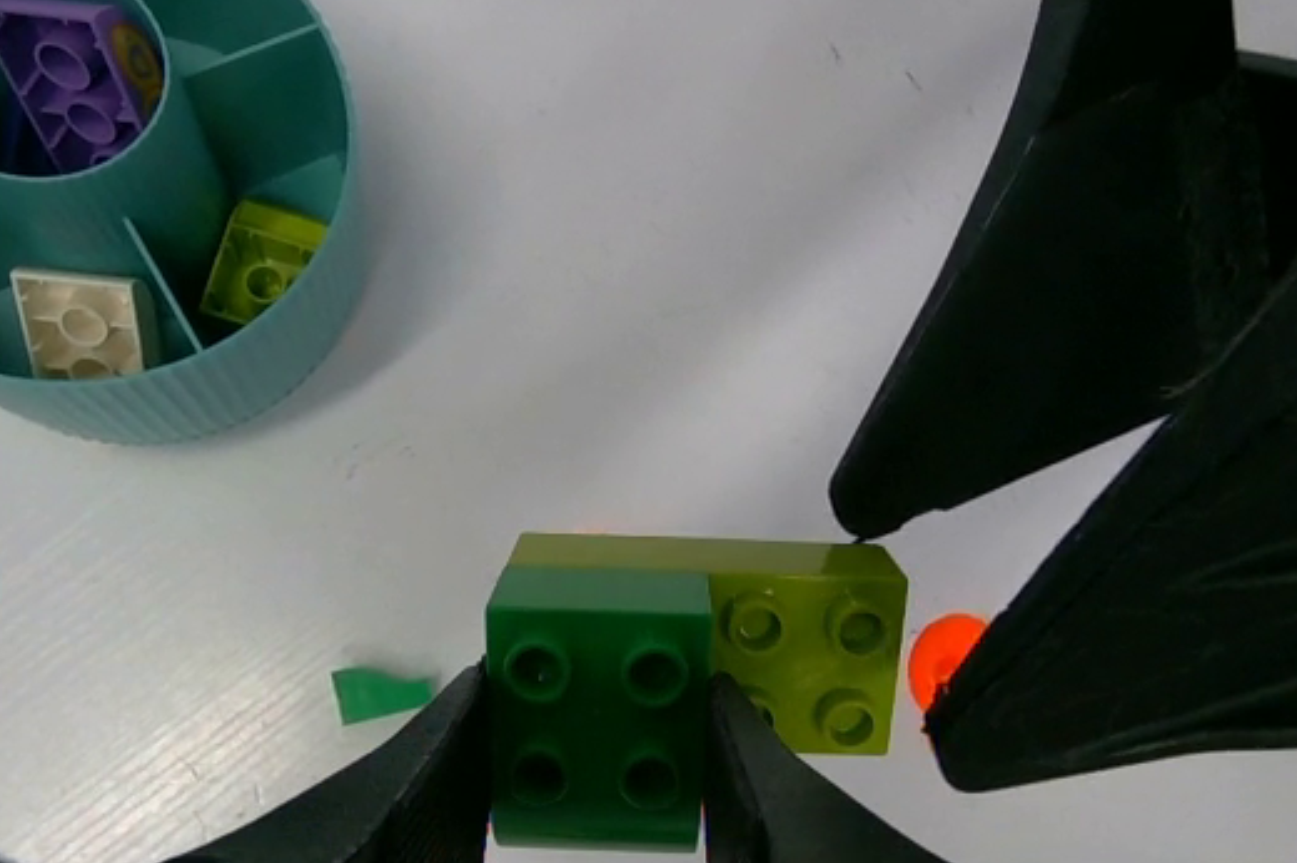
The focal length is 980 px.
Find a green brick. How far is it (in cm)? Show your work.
Position in the image: (599, 669)
Opposite edges: (593, 844), (601, 570)
Size in pixels = √((601 - 593)² + (844 - 570)²) = 274 px
Physical size ≈ 4.0 cm
Distance from the camera = focal length · physical size / size in pixels = 980 · 4.0 / 274 = 14.3 cm
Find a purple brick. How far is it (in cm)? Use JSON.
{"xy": [83, 71], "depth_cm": 24.5}
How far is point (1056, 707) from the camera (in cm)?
11.2
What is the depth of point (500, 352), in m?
0.371
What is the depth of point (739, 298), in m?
0.395
